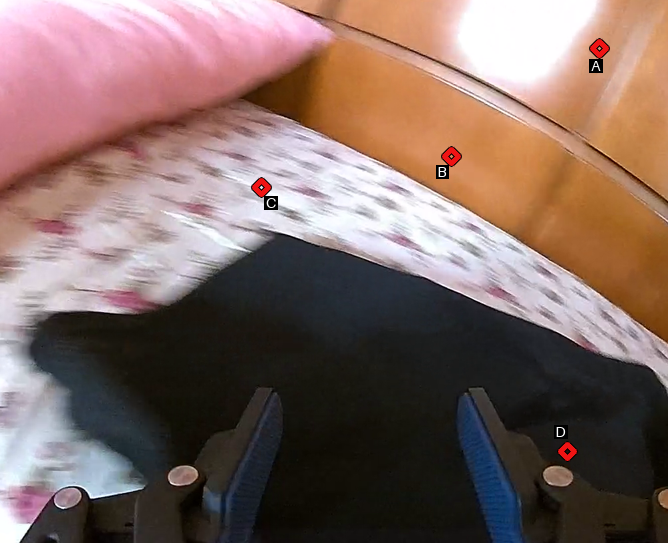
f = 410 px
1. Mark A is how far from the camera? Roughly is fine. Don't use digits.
Thirty-six centimetres
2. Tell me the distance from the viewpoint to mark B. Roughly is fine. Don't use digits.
Forty-nine centimetres
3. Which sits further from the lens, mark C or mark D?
Mark C
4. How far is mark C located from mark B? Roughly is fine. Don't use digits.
Twenty-seven centimetres
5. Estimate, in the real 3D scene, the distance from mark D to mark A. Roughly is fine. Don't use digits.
Forty-five centimetres
